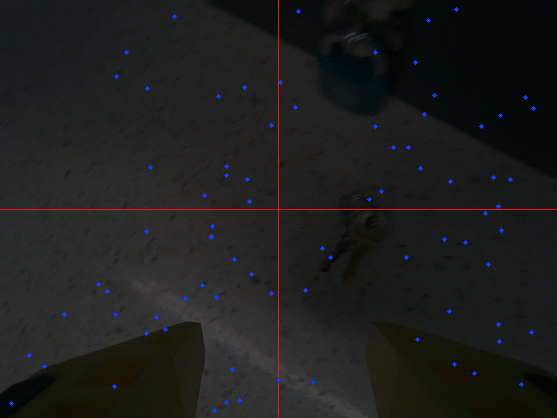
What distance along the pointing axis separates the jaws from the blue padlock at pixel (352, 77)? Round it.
2 inches
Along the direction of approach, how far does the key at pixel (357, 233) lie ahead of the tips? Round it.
2 inches
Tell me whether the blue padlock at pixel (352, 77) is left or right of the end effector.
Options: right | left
right
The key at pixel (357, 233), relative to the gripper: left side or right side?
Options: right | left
right
